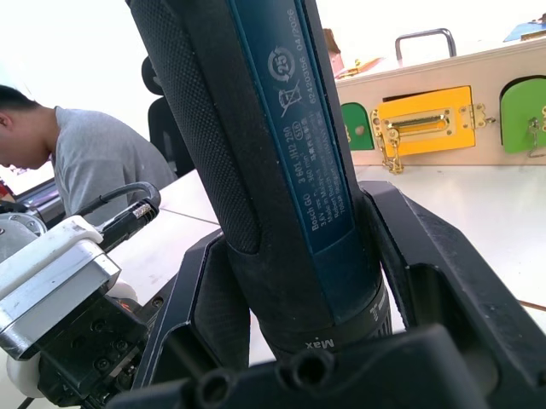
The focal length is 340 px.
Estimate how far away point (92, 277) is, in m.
0.113
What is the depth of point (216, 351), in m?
0.064
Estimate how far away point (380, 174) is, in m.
0.441
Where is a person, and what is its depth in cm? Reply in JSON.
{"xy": [84, 162], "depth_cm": 83.4}
